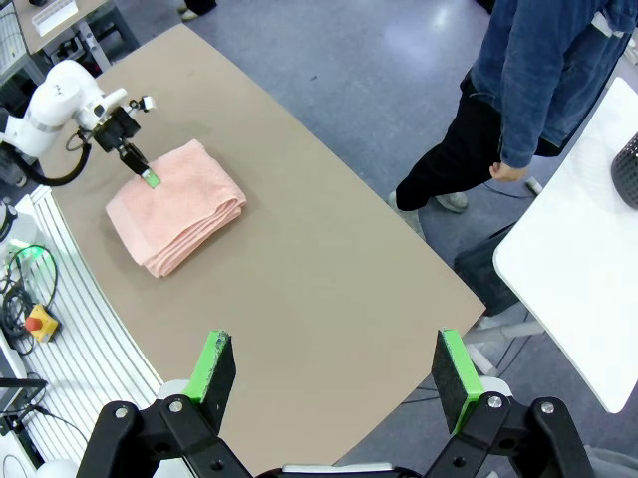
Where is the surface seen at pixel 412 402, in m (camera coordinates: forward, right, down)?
(1.478, 0.411, 0.704)

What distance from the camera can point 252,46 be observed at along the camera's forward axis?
2.042 metres

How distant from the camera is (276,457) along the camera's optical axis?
0.609 m

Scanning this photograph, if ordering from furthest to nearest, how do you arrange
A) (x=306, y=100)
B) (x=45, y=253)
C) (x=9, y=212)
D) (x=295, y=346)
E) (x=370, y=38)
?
(x=370, y=38)
(x=306, y=100)
(x=45, y=253)
(x=9, y=212)
(x=295, y=346)

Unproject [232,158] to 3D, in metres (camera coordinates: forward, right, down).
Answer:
(0.792, -0.200, -0.198)

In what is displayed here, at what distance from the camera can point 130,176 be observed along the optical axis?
77.3 cm

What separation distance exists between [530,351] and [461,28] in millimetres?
2237

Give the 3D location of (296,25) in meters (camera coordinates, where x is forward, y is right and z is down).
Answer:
(2.112, -0.160, -1.483)

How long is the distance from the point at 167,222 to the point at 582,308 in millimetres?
977

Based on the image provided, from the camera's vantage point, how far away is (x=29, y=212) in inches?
34.37

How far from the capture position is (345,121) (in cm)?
187.5

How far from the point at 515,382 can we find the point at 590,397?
0.568 m

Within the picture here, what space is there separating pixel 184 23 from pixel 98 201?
2.078 metres

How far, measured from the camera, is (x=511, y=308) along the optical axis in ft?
5.388

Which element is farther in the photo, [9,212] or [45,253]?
[45,253]

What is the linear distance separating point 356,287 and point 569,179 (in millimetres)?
686

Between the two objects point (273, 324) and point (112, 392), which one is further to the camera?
point (112, 392)

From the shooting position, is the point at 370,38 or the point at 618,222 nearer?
the point at 618,222

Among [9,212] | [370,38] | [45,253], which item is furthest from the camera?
[370,38]

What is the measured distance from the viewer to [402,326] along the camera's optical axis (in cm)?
69.4

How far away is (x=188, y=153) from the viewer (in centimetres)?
72.0

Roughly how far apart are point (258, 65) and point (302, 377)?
1.925m

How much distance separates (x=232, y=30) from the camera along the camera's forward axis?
82.27 inches
